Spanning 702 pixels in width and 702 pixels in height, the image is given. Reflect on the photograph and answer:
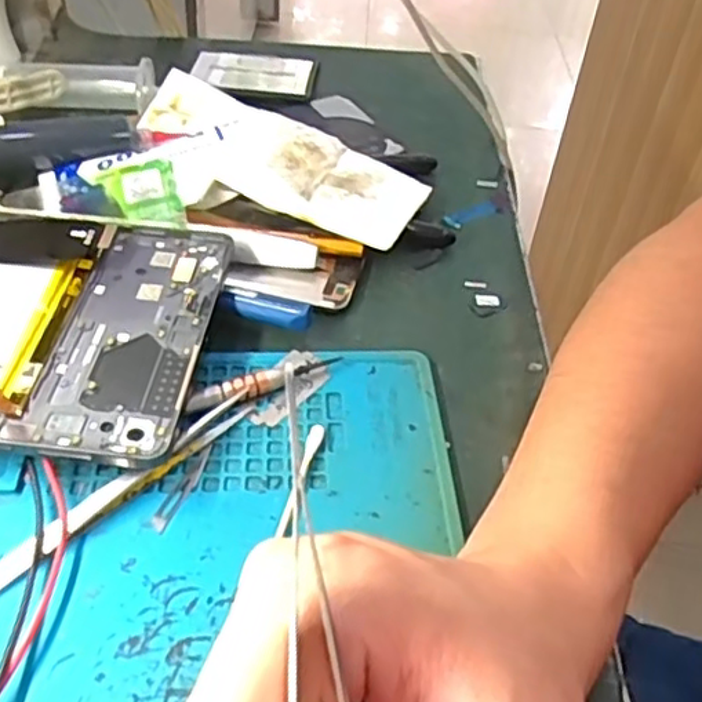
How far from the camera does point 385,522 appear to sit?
28.8cm

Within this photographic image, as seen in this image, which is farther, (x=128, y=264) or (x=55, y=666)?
(x=128, y=264)

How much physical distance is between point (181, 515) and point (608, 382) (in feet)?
0.518

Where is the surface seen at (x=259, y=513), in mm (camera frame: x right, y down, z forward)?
(-33, 58, 287)

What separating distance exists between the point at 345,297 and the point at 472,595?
0.202 metres

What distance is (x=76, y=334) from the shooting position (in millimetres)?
319

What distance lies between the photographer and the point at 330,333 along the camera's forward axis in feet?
1.153

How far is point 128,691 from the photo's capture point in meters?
0.243

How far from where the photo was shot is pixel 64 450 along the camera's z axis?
28.1 centimetres

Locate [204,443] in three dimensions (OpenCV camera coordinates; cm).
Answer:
(-5.7, 3.5, 30.5)

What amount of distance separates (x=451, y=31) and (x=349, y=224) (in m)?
1.930

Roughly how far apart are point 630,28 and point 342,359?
964 millimetres

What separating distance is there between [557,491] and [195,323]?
16.3cm

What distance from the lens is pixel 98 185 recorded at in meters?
0.386

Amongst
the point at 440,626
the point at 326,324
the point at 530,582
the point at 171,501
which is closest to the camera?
the point at 440,626

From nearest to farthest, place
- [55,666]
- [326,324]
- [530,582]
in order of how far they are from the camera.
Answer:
[530,582] < [55,666] < [326,324]

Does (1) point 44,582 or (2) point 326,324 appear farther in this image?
(2) point 326,324

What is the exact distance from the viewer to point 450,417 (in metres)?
0.324

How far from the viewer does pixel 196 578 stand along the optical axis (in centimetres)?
26.8

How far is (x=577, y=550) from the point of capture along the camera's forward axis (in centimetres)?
22.2

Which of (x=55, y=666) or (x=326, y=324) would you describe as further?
(x=326, y=324)

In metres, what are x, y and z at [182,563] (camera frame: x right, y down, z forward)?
(-0.058, 0.072, 0.272)

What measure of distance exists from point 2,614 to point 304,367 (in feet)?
0.472
